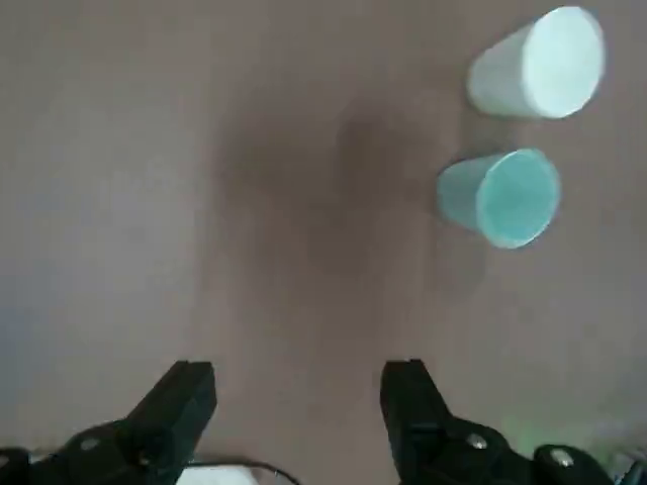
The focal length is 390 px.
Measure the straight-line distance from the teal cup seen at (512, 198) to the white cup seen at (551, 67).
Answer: Going straight from the teal cup seen at (512, 198) to the white cup seen at (551, 67) covers 0.106 metres.
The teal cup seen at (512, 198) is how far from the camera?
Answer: The camera is separated from the teal cup seen at (512, 198) by 0.341 metres.
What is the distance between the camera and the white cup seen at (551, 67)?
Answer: Judging by eye, the white cup seen at (551, 67) is 0.292 metres from the camera.
